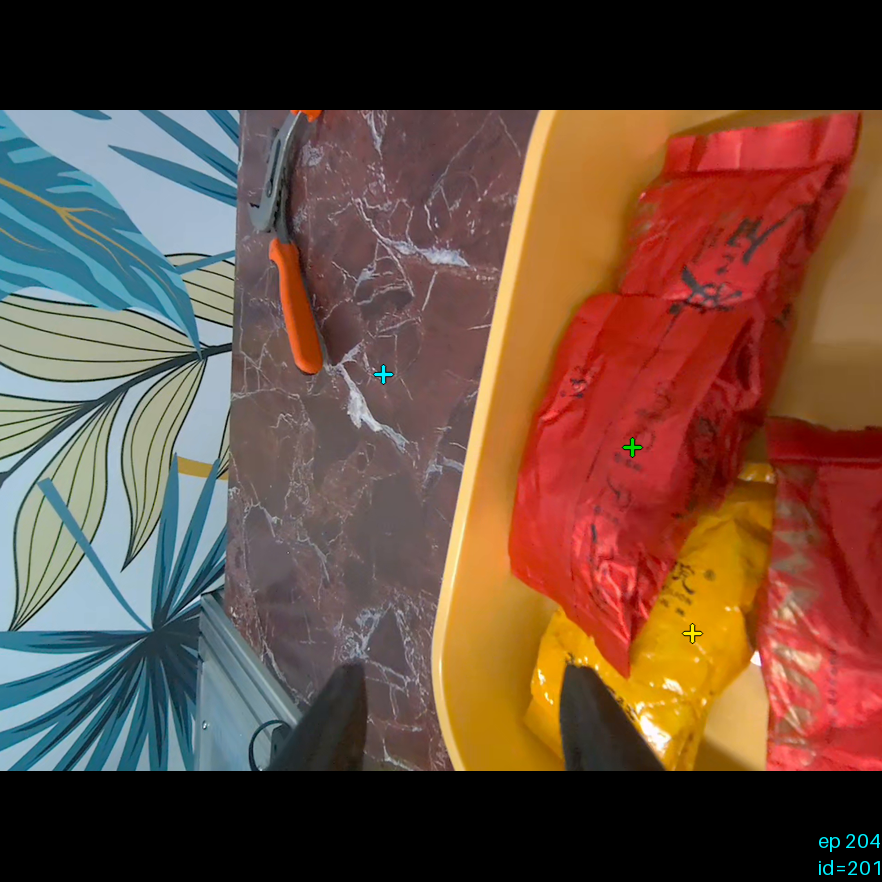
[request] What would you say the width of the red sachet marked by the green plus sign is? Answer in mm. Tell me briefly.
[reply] Maybe 61 mm.
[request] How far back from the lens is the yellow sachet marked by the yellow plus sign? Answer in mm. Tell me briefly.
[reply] Maybe 136 mm.
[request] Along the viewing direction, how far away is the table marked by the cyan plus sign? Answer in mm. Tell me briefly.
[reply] That's 292 mm.
